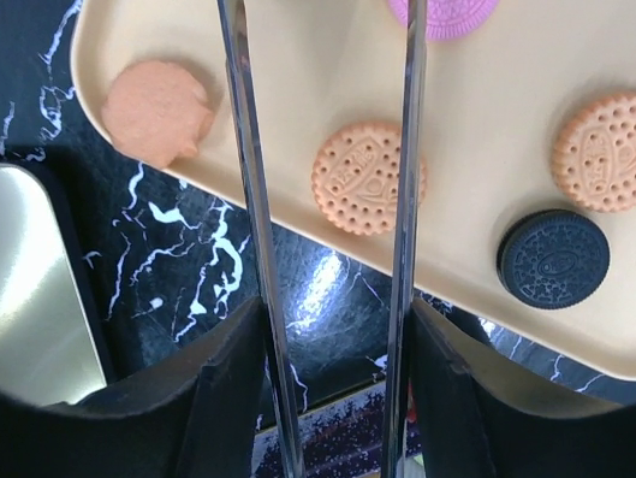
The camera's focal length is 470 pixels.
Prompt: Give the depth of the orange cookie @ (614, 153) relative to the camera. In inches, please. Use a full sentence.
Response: In camera coordinates, the orange cookie @ (614, 153) has a depth of 7.3 in.

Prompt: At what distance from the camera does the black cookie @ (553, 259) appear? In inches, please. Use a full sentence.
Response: The camera is separated from the black cookie @ (553, 259) by 8.0 in.

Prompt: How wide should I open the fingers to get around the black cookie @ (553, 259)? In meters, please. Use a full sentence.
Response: The black cookie @ (553, 259) is approximately 0.047 m in width.

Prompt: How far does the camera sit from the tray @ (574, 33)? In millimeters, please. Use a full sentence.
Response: The tray @ (574, 33) sits 181 mm from the camera.

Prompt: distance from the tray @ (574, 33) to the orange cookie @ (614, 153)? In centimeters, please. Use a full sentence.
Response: As the crow flies, the tray @ (574, 33) to the orange cookie @ (614, 153) is 5.0 cm.

